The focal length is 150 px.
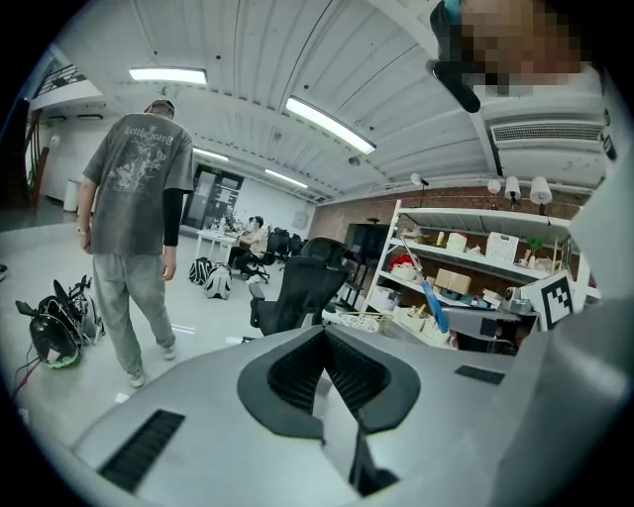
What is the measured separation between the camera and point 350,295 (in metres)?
2.844

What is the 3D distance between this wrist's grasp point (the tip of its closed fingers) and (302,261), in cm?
70.1

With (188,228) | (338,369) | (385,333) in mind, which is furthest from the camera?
(188,228)

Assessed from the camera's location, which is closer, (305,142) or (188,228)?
(305,142)

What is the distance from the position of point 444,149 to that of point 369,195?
1.847 meters

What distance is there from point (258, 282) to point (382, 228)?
239.8 cm

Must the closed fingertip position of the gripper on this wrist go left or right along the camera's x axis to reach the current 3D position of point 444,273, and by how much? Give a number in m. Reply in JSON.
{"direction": "right", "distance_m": 1.097}

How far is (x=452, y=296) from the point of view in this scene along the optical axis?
38.72 inches

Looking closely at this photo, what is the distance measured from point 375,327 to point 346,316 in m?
0.323

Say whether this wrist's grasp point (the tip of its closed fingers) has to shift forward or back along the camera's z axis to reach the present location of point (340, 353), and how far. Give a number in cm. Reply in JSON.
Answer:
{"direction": "back", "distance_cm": 2.4}

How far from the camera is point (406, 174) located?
2443 millimetres

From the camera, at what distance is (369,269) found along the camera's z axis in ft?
8.866

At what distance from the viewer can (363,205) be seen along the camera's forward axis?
3.423 m

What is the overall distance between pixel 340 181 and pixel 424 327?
370.3 centimetres

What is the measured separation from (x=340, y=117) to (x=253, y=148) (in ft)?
7.812

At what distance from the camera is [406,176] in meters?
2.503

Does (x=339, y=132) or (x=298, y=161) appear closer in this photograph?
(x=339, y=132)

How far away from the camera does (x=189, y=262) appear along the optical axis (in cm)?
226.8

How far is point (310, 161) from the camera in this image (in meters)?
3.154

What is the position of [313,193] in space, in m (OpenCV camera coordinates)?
(-0.196, -1.890, 4.643)

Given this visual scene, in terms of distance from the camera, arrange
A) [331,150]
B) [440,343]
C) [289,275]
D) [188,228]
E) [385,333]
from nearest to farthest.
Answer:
[289,275] < [440,343] < [385,333] < [331,150] < [188,228]

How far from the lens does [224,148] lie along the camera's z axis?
2.942m

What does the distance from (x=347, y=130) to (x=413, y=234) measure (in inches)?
57.31

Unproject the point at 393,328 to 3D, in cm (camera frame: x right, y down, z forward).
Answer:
(107.7, 111.0, 191.7)

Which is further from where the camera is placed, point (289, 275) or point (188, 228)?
point (188, 228)

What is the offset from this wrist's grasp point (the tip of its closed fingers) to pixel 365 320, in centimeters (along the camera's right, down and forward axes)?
(47.7, 67.8, 137.7)

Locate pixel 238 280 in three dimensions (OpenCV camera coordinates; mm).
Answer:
(-1423, 502, 2415)
